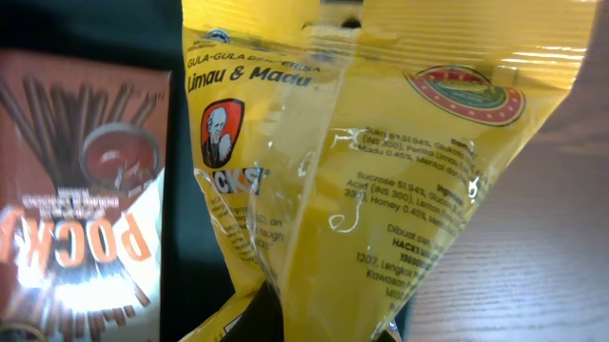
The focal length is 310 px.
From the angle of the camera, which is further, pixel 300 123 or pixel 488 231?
pixel 488 231

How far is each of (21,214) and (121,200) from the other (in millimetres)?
39

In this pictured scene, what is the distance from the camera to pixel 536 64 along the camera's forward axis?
0.10 metres

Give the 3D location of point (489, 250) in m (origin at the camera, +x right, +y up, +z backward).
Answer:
(0.150, -0.065, -0.251)

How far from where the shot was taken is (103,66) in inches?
5.34

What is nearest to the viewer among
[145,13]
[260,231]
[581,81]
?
[260,231]

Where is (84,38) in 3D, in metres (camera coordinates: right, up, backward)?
(-0.112, 0.067, -0.154)

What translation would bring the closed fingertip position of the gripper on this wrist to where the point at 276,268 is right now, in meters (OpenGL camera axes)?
(-0.006, 0.011, 0.022)

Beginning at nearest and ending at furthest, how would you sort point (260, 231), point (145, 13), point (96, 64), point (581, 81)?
point (260, 231)
point (96, 64)
point (145, 13)
point (581, 81)

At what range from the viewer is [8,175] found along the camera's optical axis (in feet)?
0.43

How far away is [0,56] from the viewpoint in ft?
0.41

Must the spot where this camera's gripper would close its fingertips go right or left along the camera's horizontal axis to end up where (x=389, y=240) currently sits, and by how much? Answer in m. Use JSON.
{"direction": "right", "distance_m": 0.019}

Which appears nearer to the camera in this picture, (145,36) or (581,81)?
(145,36)

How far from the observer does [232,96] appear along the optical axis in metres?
0.09

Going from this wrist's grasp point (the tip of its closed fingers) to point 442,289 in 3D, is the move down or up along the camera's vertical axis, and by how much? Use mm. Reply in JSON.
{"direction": "down", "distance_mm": 61}

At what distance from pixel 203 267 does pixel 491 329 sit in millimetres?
252

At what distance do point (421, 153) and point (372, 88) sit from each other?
0.03m

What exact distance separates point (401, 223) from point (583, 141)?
0.29 meters

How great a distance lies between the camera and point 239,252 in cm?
8.2

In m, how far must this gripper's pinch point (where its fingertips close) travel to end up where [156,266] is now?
0.10

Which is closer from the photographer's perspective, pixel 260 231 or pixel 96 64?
pixel 260 231

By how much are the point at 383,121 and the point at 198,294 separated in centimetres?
16.5

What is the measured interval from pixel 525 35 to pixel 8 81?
0.20 metres

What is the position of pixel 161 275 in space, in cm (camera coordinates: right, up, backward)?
(-7.7, -5.6, -16.3)

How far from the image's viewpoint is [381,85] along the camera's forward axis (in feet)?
0.31

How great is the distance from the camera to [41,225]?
13.9 cm

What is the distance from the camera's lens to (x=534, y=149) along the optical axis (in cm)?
24.5
